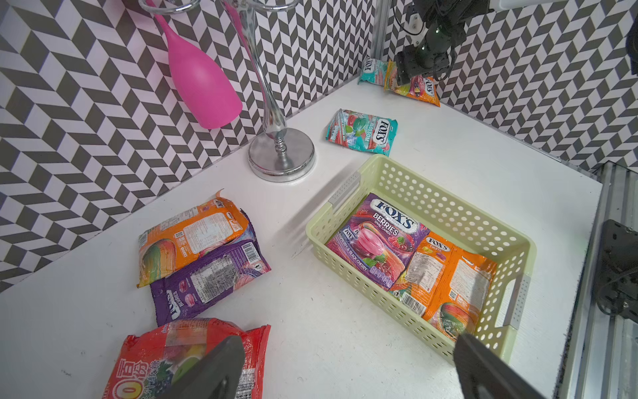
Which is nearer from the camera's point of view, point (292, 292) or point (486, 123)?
point (292, 292)

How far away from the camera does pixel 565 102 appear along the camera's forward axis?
53.9 cm

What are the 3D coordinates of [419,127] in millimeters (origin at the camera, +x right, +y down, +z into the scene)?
(220, -211, 591)

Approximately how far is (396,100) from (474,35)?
22.7 cm

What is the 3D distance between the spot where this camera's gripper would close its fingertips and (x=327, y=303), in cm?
27.2

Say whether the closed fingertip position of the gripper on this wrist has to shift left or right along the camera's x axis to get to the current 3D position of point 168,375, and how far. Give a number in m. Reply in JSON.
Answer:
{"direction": "left", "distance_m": 0.194}

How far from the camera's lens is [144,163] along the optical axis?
1.335ft

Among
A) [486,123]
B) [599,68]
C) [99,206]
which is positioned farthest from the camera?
[486,123]

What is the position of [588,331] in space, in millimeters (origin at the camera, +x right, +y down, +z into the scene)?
(402, 176, 354)

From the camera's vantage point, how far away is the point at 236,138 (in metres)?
0.522

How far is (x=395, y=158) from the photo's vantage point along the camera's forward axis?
52.8 centimetres

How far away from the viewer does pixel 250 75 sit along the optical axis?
0.470 m

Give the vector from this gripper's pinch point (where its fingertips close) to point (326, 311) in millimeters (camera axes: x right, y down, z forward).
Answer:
(-16, 93, 251)

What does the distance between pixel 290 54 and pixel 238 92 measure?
0.496 feet

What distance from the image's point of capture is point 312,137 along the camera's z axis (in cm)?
55.4

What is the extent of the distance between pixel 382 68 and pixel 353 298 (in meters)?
0.620

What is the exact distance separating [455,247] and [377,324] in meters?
0.190

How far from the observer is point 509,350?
258 mm

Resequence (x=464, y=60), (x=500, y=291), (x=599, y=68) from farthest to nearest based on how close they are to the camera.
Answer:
(x=464, y=60), (x=599, y=68), (x=500, y=291)

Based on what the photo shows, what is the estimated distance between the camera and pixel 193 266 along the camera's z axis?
0.353 metres

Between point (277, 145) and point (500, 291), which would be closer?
point (500, 291)

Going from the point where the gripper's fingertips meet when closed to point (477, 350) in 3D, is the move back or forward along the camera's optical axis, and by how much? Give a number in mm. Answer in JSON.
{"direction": "back", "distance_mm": 19}

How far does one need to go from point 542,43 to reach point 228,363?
782 mm

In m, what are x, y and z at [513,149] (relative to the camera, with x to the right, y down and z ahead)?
(0.443, -0.150, 0.562)

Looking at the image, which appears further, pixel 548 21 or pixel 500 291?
pixel 548 21

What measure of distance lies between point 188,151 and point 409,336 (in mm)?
517

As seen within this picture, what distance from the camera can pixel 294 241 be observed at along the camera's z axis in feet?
1.335
